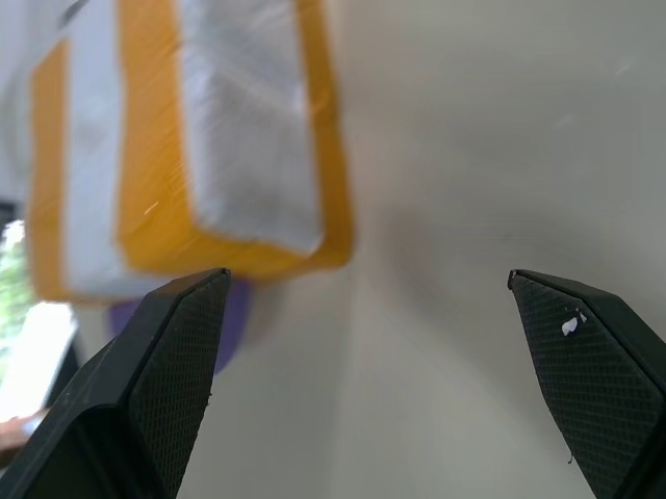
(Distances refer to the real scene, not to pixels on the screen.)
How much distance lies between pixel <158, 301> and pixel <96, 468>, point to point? Approximately 2.7 cm
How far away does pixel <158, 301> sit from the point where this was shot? Approximately 7.3 cm
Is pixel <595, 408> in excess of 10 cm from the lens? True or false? False
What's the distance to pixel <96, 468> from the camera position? Approximately 5.6 cm
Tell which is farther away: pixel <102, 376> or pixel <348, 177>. Pixel <348, 177>
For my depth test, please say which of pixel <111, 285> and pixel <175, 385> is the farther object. Pixel <111, 285>
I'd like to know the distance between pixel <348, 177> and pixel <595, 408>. Approximately 16.4 cm
